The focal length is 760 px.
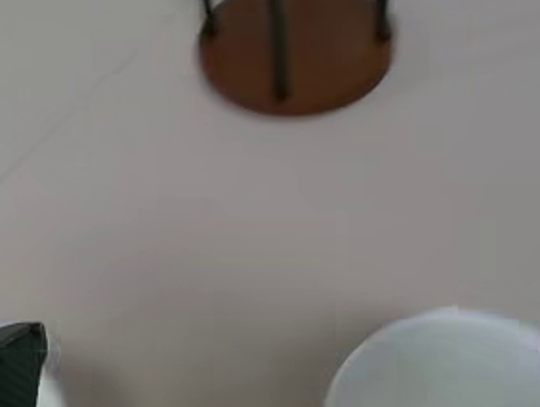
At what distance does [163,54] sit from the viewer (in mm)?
425

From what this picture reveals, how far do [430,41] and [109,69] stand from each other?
0.172 metres

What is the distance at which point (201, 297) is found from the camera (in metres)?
0.325

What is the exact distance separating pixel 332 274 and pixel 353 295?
0.014 meters

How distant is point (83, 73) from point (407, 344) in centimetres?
27.5

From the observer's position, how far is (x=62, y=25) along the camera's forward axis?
0.451m

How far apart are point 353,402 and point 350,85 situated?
0.207m

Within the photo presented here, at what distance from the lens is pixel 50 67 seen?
16.89 inches

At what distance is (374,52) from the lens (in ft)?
1.311

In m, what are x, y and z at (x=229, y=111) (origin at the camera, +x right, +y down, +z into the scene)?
(-0.021, -0.046, 0.394)

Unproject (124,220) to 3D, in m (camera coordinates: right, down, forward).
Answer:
(-0.069, 0.008, 0.357)

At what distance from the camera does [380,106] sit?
0.386m

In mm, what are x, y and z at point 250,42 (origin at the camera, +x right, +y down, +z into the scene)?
(-11, -84, 413)

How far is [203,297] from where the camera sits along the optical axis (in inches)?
12.78

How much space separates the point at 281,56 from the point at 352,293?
0.130m

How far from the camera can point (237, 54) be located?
410 mm

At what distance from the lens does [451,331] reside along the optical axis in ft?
0.703
